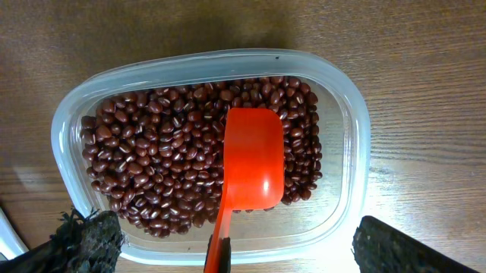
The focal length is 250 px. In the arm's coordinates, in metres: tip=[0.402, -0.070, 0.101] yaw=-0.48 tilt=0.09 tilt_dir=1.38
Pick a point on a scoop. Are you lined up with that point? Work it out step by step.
Scoop: at (254, 133)
Where the gripper would land: (242, 185)
Offset right in the image ≈ 0.005 m
Offset up in the image ≈ 0.025 m
Image right, in the arm's axes = (cos(yaw), sin(yaw)) = (cos(-0.48), sin(-0.48)) = (0.887, -0.462)
Image up, in the arm's axes = (-sin(yaw), cos(yaw)) = (0.462, 0.887)
Move = offset right × image right + offset up × image up = 0.005 × (0.887, -0.462) + 0.025 × (0.462, 0.887) = (0.016, 0.020) m
New position = tip + move = (0.402, -0.070) + (0.016, 0.020) = (0.418, -0.050) m
Length of the move = √(0.016² + 0.020²) = 0.026 m
Lined up (within 0.02 m)? 0.026 ≥ 0.02, so no
